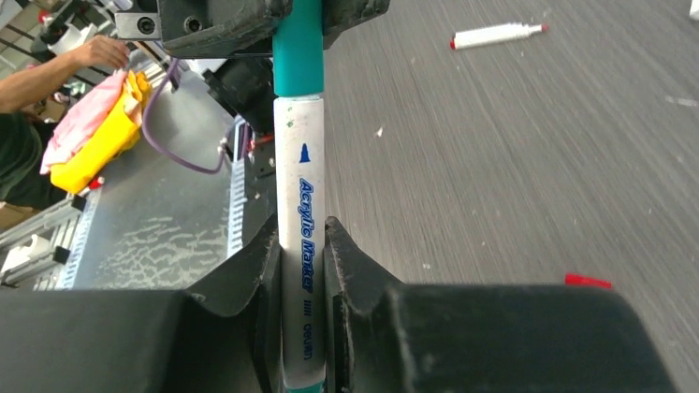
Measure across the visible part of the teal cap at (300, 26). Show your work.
Physical size ≈ 1.0 cm
Endpoints: (277, 28), (321, 26)
Size in the image = sqrt((321 - 277)^2 + (28 - 26)^2) = 44 px
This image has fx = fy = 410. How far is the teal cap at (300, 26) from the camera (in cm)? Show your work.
Depth = focal length * physical size / size in the image = 410 * 1.0 / 44 = 9.3 cm
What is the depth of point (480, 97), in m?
0.47
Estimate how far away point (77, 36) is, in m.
1.31
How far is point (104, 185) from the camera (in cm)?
81.6
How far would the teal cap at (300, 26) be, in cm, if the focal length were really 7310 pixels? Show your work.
Depth = focal length * physical size / size in the image = 7310 * 1.0 / 44 = 166.1 cm
